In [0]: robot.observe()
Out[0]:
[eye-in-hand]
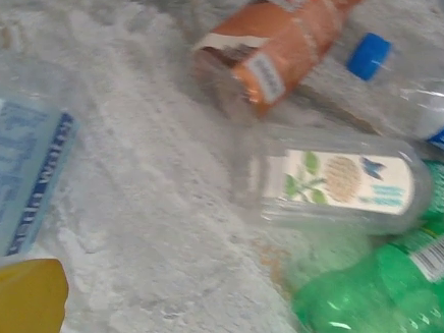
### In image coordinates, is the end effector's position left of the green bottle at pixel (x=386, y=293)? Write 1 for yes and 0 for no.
1

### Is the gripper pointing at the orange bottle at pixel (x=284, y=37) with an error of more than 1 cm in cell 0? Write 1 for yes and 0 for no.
1

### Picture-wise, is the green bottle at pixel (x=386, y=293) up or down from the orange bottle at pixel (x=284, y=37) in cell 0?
down

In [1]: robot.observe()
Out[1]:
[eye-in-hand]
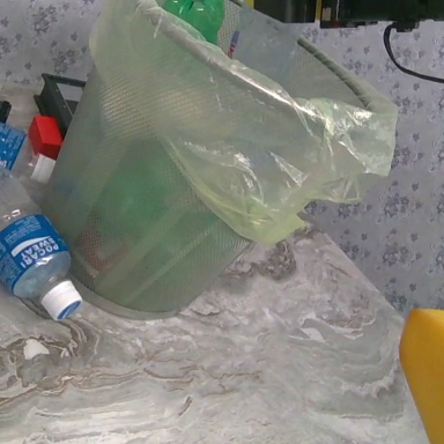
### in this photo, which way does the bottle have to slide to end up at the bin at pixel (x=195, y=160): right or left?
right

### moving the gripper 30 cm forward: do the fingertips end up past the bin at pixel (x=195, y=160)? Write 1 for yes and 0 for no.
1

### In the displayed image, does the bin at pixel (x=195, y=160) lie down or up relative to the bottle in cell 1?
up

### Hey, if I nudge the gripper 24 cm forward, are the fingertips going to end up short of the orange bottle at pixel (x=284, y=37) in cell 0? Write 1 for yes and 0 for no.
0

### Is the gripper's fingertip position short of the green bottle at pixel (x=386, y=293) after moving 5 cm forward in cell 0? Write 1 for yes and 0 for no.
1

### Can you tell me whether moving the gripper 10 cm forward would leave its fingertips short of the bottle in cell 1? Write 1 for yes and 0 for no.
1

